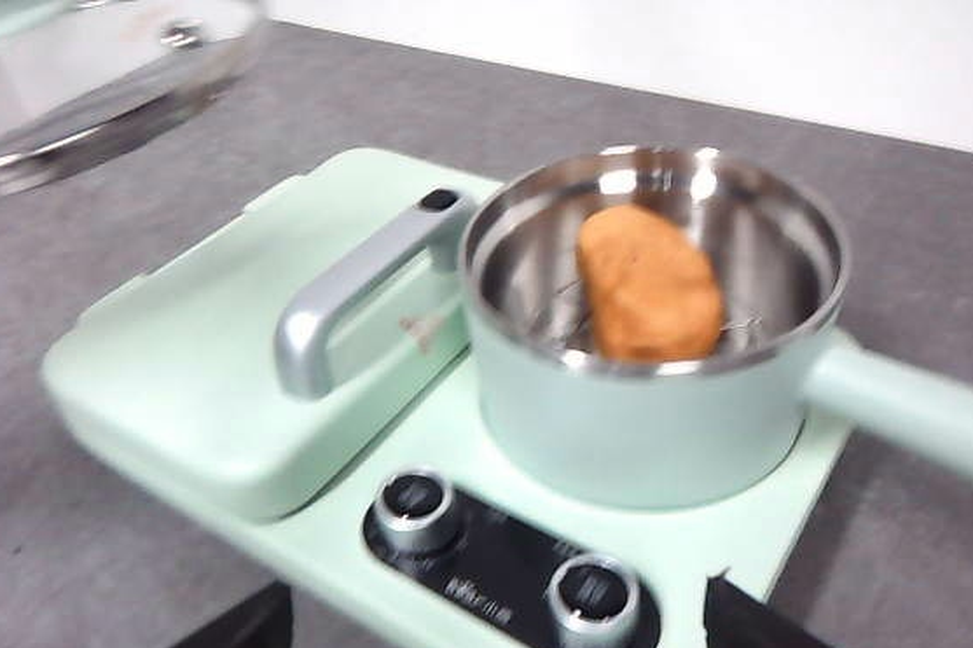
What's the z-distance of the knob at pixel column 414, row 505 from the camera, in inches? A rough figure will do. Spell it out.
=> Thirteen inches
What depth does the camera see the pot at, in inches? A rough figure will do. Spell it out.
=> Twelve inches
Verify: width of the knob at pixel column 414, row 505 > 0.8 inches?
=> Yes
